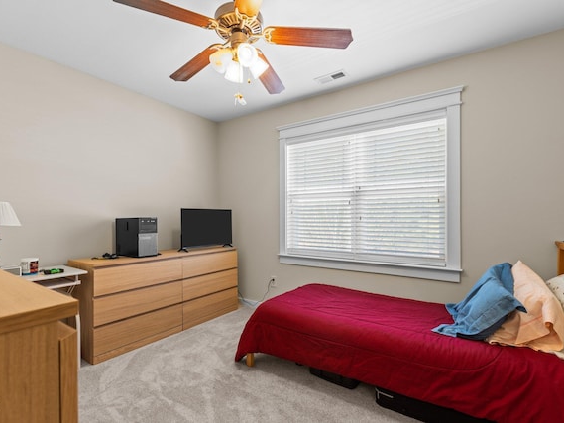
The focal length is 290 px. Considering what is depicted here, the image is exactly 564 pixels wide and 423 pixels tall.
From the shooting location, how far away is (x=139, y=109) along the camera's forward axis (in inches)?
131

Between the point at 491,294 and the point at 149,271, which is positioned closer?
the point at 491,294

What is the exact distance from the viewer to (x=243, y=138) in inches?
160

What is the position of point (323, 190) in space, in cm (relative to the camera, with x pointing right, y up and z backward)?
(48, 24, -344)

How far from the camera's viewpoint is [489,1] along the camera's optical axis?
1.94m

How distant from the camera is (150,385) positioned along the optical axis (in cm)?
212

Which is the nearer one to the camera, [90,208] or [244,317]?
[90,208]

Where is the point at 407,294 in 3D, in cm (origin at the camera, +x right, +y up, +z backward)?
(122, -81, -286)

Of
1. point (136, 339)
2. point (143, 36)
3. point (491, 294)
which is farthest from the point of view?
point (136, 339)

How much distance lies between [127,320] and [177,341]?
519 millimetres

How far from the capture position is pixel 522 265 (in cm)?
213

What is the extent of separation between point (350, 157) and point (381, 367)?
2098 millimetres

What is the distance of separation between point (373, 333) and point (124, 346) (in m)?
2.17

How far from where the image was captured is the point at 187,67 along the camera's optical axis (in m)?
2.05

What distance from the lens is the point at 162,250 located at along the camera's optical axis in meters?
3.54

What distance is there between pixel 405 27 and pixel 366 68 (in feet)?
2.05

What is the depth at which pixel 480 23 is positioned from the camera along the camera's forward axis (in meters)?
2.16

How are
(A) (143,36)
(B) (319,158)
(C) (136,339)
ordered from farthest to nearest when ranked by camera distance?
(B) (319,158) → (C) (136,339) → (A) (143,36)

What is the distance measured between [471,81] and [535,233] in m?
1.36

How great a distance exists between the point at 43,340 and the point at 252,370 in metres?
2.16

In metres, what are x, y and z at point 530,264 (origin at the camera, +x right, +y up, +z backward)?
(1.97, -0.42, -2.35)

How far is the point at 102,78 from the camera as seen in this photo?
2.99 m

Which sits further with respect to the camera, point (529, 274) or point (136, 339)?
point (136, 339)
